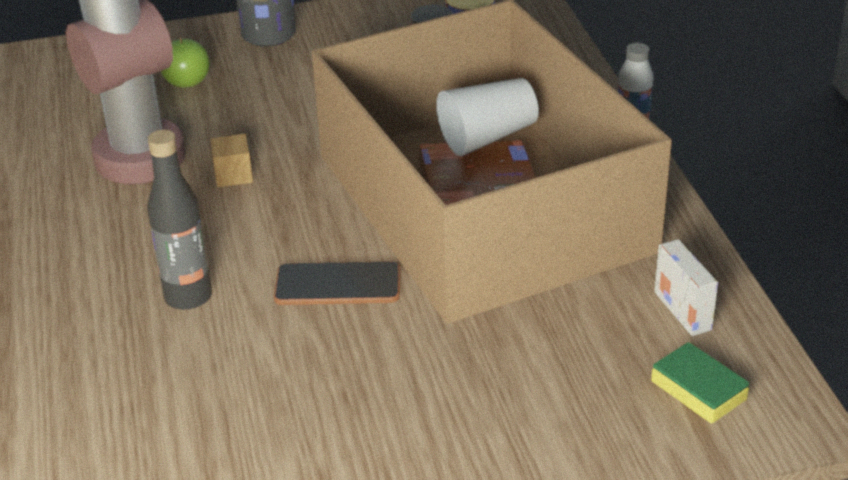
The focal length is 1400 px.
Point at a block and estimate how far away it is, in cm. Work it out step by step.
Location: (231, 160)
Edge pixels: (228, 136), (234, 184)
Size in the image = √((234 - 228)² + (184 - 136)²) = 48 px
Real size ≈ 6.7 cm
Depth = focal length × real size / size in the image = 1400 × 6.7 / 48 = 195.4 cm
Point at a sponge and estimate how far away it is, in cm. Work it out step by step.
Location: (700, 382)
Edge pixels: (663, 357), (736, 406)
Size in the image = √((736 - 663)² + (406 - 357)²) = 88 px
Real size ≈ 9.7 cm
Depth = focal length × real size / size in the image = 1400 × 9.7 / 88 = 154.3 cm
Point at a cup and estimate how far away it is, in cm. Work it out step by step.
Location: (485, 113)
Edge pixels: (440, 125), (537, 106)
Size in the image = √((537 - 440)² + (125 - 106)²) = 99 px
Real size ≈ 13.6 cm
Depth = focal length × real size / size in the image = 1400 × 13.6 / 99 = 192.3 cm
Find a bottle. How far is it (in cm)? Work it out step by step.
Location: (176, 228)
Edge pixels: (150, 223), (200, 215)
Size in the image = √((200 - 150)² + (223 - 215)²) = 51 px
Real size ≈ 5.8 cm
Depth = focal length × real size / size in the image = 1400 × 5.8 / 51 = 159.2 cm
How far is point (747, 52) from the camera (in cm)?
398.0
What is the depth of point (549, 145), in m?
1.956
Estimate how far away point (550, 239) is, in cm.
166.4
